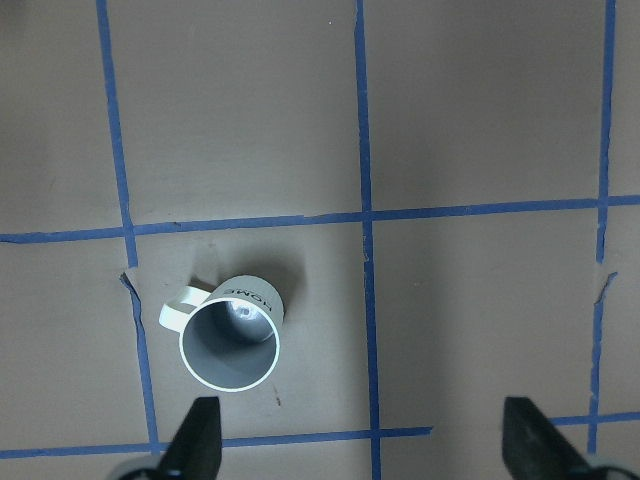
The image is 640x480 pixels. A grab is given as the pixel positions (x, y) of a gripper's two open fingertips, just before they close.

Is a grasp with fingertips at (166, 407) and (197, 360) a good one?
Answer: No

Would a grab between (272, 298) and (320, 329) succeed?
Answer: No

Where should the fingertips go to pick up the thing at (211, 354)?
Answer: [[251, 337], [300, 362]]

